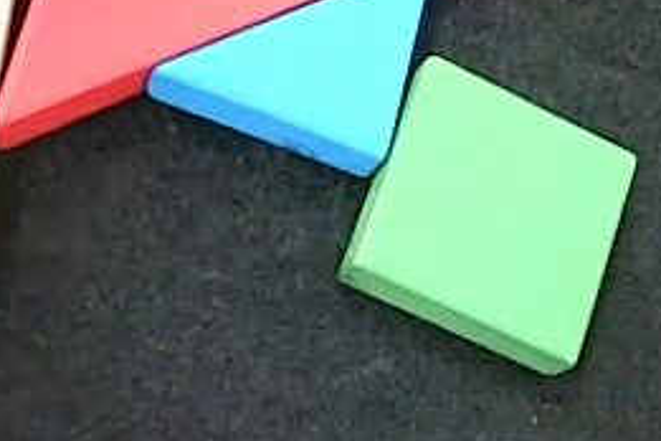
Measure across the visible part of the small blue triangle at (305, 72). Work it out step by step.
True size ≈ 2.4 cm
Edge pixels: (283, 16), (345, 172)
Apparent size = √((345 − 283)² + (172 − 16)²) = 168 px
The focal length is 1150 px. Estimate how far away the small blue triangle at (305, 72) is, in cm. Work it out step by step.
Distance = focal length × true size ÷ apparent size = 1150 × 2.4 ÷ 168 = 16.4 cm
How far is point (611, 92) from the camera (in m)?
0.18
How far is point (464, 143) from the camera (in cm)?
16.6
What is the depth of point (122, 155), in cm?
15.9
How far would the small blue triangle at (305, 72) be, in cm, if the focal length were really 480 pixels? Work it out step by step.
Distance = focal length × true size ÷ apparent size = 480 × 2.4 ÷ 168 = 6.9 cm
